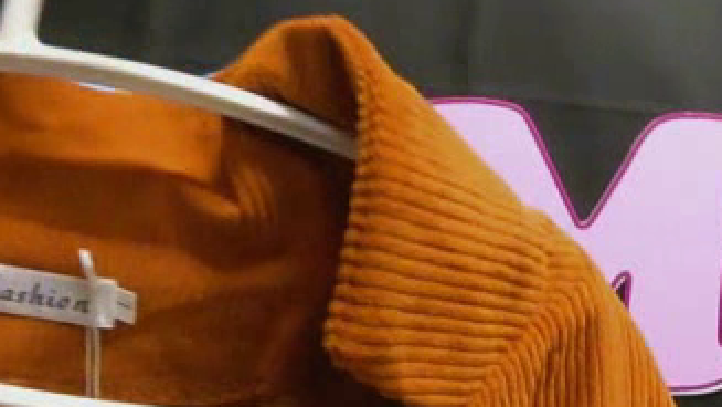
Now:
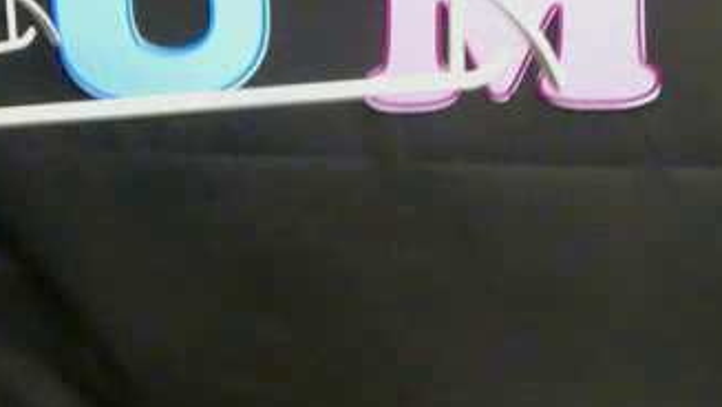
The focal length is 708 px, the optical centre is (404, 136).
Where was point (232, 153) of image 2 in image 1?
out of view
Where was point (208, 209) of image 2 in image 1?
out of view
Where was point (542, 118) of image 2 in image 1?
out of view
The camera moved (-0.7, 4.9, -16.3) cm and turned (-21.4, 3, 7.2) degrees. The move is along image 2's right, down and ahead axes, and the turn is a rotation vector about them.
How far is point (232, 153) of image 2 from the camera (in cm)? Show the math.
In image 1: out of view, so can't triangulate
Depth by eye ≈ 83.6 cm
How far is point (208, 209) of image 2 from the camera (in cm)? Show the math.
In image 1: out of view, so can't triangulate
Depth by eye ≈ 85.7 cm
